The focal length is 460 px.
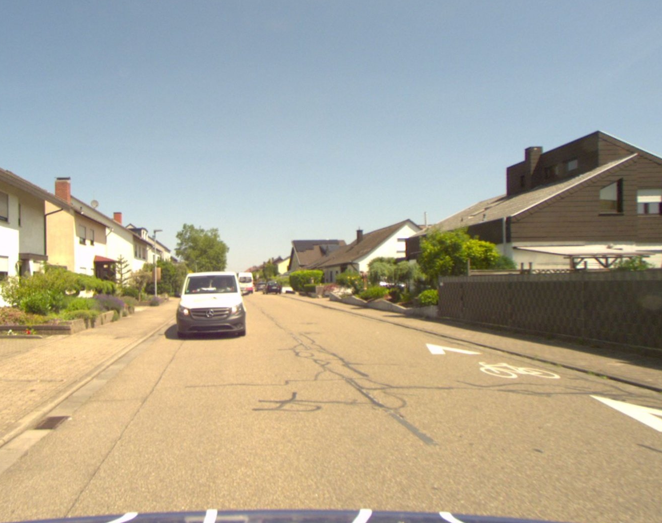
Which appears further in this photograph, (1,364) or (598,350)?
(598,350)

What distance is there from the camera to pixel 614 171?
23.5 metres

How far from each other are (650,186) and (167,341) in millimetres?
23563

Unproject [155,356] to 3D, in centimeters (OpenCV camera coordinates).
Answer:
(-398, 215, 950)

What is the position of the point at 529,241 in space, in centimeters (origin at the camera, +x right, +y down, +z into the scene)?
(797, -77, 2262)

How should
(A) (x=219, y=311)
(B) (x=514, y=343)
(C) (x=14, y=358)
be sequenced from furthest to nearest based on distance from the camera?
(A) (x=219, y=311), (B) (x=514, y=343), (C) (x=14, y=358)

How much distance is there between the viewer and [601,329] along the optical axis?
1103cm

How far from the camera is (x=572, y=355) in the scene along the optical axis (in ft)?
32.8

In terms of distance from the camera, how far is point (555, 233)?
22.8m

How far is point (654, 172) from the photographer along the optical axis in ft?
83.7

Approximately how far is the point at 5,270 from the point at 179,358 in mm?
12958

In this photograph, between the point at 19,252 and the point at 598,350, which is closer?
the point at 598,350

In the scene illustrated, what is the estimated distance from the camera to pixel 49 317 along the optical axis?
13629 millimetres

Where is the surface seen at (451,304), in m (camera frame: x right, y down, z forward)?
(3.70, 1.51, 16.93)

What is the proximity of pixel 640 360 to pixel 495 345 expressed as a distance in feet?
7.91

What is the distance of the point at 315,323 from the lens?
52.1 ft

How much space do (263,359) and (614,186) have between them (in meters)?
20.6

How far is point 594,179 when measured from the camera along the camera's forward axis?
23211mm

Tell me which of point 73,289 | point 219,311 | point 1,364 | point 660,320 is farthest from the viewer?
point 73,289

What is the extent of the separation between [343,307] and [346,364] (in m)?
15.2

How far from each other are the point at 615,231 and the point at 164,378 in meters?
21.7

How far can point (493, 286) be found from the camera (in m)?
14.7

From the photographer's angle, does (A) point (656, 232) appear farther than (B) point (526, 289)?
Yes
